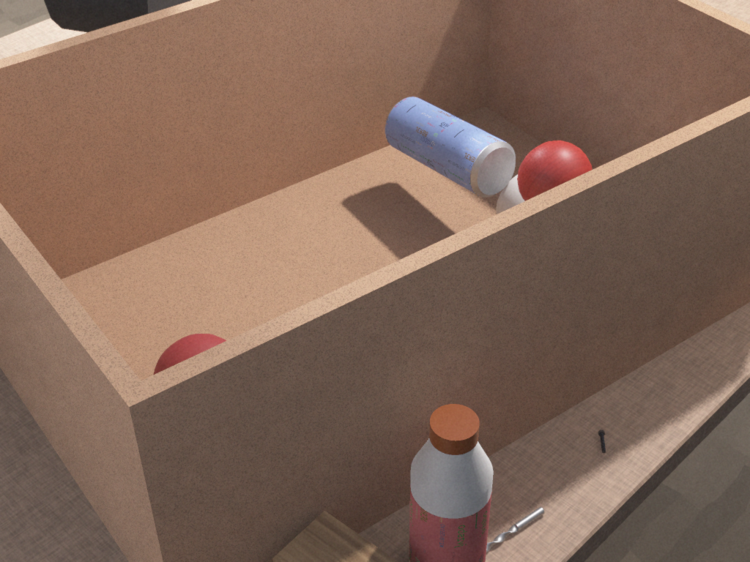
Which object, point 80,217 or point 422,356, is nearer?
point 422,356

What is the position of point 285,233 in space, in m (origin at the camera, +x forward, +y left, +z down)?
(1.051, 0.085, -0.045)

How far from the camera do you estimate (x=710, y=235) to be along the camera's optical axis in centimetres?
86.6

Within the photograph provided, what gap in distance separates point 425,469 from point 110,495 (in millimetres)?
213

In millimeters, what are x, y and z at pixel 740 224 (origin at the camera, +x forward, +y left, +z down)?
(886, -292, -45)

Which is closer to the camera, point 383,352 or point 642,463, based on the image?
point 383,352

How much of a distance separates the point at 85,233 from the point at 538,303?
43.7 cm

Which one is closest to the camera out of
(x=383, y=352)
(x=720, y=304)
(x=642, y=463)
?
(x=383, y=352)

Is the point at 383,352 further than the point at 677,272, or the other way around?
the point at 677,272

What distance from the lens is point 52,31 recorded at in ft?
4.50

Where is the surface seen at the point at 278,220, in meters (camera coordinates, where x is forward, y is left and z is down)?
(1.067, 0.093, -0.058)

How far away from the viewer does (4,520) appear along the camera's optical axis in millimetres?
800

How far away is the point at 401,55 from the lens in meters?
1.11

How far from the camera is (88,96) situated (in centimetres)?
91.9

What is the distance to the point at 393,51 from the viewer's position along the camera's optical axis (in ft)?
3.60

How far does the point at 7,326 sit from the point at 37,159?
17.7cm

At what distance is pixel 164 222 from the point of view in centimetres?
103.8

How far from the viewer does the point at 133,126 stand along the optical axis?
3.155 feet

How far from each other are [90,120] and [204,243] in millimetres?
167

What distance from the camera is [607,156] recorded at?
1089 millimetres

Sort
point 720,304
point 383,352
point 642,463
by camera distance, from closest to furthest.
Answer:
point 383,352 < point 642,463 < point 720,304

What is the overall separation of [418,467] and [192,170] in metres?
0.45

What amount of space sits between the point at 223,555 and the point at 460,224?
0.46 meters
